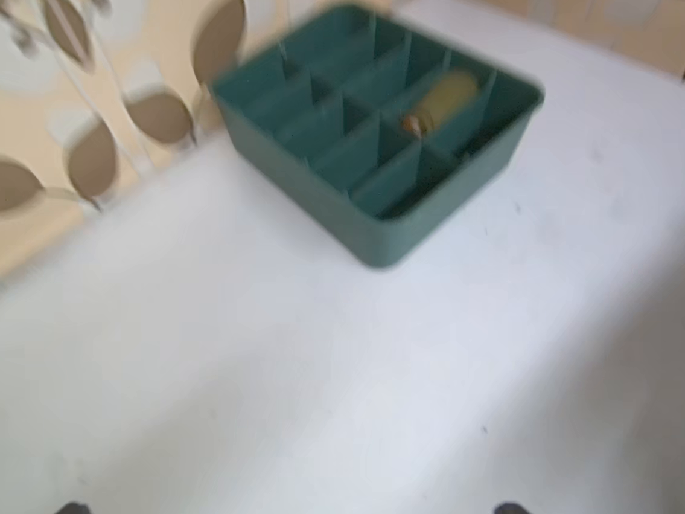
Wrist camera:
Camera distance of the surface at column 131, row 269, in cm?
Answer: 44.9
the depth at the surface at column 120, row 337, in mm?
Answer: 401
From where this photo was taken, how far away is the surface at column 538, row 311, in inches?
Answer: 15.8
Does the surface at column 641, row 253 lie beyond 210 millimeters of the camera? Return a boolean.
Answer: true
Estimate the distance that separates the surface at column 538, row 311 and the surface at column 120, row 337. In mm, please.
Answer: 420
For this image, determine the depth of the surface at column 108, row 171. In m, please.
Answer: 0.513
